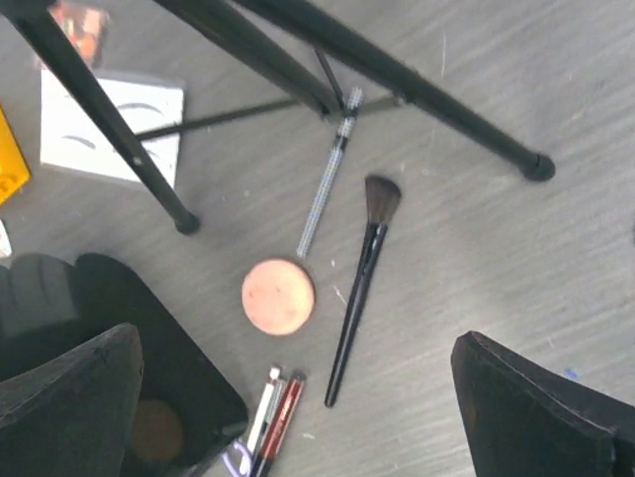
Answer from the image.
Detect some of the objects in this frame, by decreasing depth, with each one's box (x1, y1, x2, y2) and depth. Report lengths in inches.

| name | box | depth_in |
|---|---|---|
| white paper card | [40, 69, 183, 187] | 19.5 |
| black makeup brush | [325, 176, 402, 408] | 15.2 |

